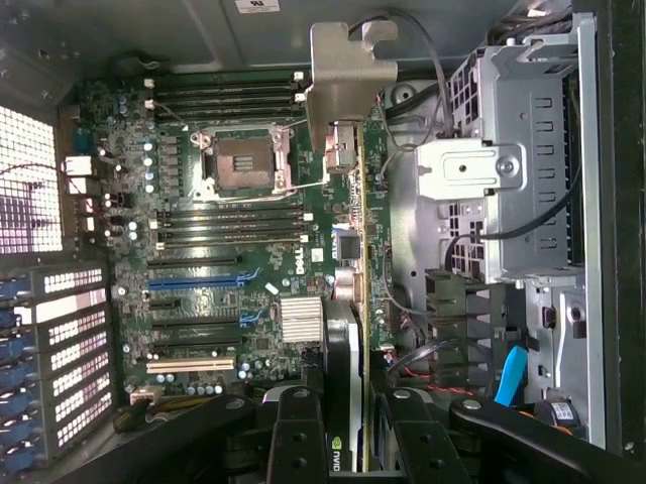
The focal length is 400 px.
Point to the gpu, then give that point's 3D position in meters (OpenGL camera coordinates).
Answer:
[344,343], at (0.008, -0.032, -0.131)

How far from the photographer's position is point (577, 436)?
0.285 m

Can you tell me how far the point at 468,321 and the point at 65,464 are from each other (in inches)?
13.26

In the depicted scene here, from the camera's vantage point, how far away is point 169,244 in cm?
39.2

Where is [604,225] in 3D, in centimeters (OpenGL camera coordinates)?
(18.5, 1.4, -25.7)

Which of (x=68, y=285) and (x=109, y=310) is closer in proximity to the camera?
(x=68, y=285)

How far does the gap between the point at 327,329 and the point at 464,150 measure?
24.0 cm

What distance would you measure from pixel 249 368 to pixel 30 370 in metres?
0.184

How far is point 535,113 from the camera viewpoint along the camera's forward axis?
32.1cm

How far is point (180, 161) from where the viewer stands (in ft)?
1.289

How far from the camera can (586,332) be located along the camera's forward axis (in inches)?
10.35

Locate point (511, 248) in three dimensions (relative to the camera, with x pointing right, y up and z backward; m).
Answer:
(0.154, -0.001, -0.323)

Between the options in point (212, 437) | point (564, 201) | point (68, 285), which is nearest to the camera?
point (212, 437)

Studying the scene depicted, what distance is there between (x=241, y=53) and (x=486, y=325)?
321mm

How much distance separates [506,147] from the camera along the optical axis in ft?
1.053

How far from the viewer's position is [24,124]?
1.052 ft

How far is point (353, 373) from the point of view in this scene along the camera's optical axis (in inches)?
5.06

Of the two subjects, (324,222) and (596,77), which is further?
(324,222)
